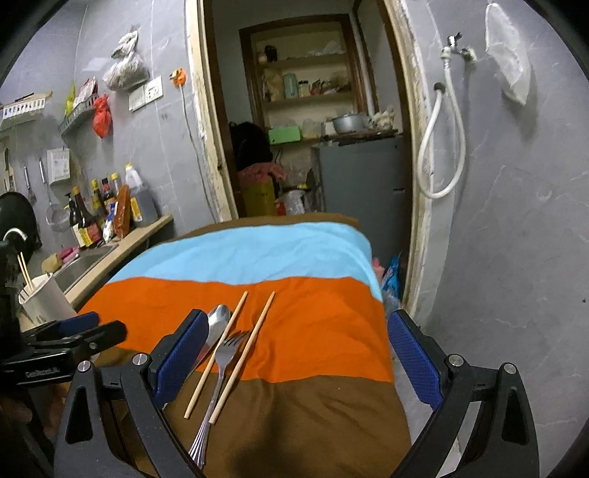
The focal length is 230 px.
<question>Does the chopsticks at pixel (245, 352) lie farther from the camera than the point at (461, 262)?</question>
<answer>no</answer>
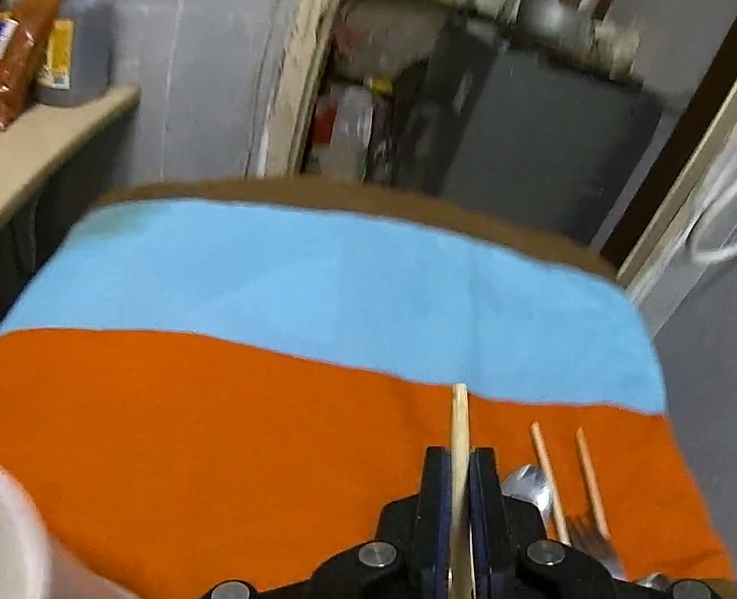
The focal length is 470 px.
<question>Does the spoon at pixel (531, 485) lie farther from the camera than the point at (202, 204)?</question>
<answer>no</answer>
